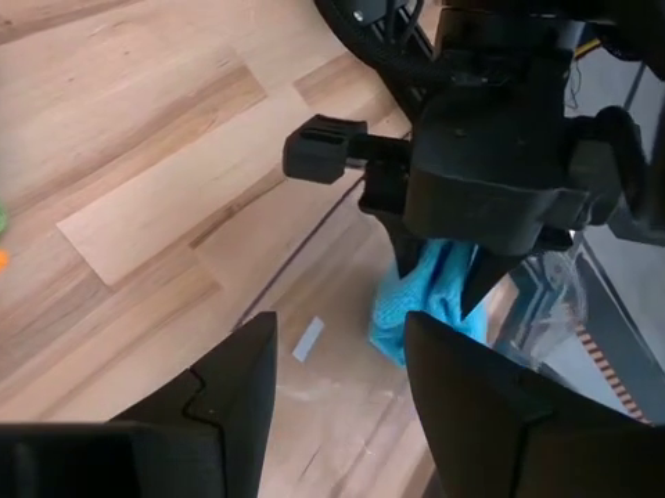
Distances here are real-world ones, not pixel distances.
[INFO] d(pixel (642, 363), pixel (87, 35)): 119.9 inches.
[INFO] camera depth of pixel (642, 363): 100.8 inches.
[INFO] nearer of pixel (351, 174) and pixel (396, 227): Pixel (396, 227).
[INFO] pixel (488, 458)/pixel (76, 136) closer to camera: Pixel (488, 458).
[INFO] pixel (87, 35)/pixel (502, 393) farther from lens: Pixel (87, 35).
